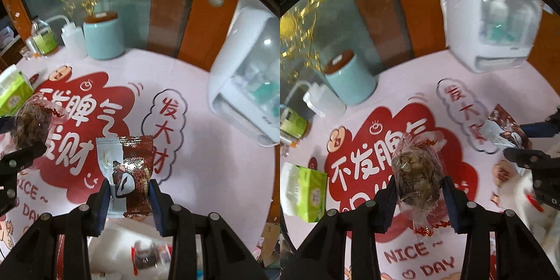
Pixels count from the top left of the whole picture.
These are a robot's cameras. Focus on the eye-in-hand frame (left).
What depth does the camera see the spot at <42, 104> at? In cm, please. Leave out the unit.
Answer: 11
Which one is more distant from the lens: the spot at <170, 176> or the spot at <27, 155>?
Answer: spot at <170, 176>
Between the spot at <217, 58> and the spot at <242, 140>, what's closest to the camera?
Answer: spot at <217, 58>
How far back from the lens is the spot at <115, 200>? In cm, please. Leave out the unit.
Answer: 10
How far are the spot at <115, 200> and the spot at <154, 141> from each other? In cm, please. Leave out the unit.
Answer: 17
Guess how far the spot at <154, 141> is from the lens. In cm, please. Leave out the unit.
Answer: 26
